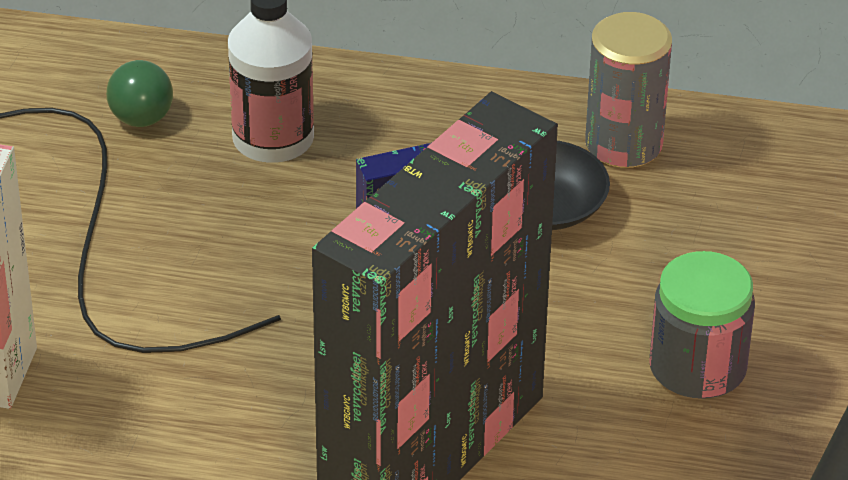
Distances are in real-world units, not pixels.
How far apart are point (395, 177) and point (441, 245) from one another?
0.205 feet

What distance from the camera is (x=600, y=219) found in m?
2.418

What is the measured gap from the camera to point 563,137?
8.177 ft

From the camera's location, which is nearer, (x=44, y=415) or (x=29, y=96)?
(x=44, y=415)

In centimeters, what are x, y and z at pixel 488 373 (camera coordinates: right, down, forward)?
(4.8, 9.9, 216.4)

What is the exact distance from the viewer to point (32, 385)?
2274 millimetres

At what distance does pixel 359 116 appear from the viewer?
251.0cm

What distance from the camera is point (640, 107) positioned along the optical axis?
241.5cm

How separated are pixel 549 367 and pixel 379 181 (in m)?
0.208

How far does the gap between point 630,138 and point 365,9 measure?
123.9 centimetres

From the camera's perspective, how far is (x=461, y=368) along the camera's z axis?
6.956 ft

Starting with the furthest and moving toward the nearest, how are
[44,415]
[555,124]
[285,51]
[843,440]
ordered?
[285,51], [44,415], [555,124], [843,440]

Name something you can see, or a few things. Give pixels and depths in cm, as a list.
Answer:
- bottle (271,83): 240.5 cm
- ball (139,93): 245.7 cm

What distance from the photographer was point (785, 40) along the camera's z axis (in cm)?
359.9

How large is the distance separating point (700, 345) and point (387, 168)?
30.8 cm

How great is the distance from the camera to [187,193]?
2.436 m

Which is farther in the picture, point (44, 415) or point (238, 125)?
point (238, 125)

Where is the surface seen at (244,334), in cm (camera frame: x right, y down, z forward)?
(-14.2, 7.5, 231.7)
